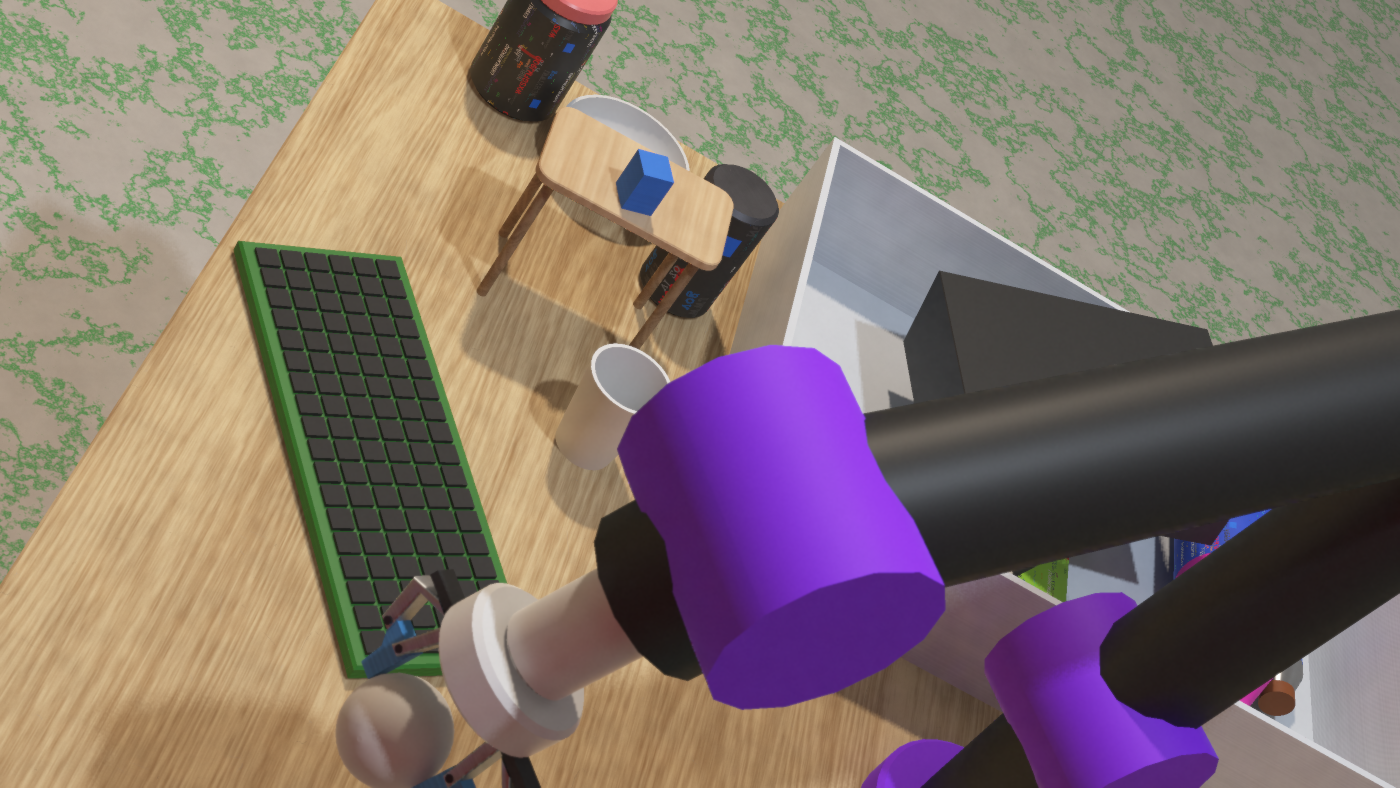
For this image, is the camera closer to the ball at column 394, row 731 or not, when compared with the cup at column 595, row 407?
yes

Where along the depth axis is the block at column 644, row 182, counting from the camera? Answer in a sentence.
I'd estimate 1.48m.

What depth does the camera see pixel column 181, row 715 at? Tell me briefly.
Approximately 1.20m.

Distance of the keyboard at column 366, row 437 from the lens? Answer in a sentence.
It's about 1.39m away.

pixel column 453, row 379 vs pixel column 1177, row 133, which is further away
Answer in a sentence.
I think pixel column 1177, row 133.

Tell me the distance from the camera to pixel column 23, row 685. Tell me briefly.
Approximately 1.16m.

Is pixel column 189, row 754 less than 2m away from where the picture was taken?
yes

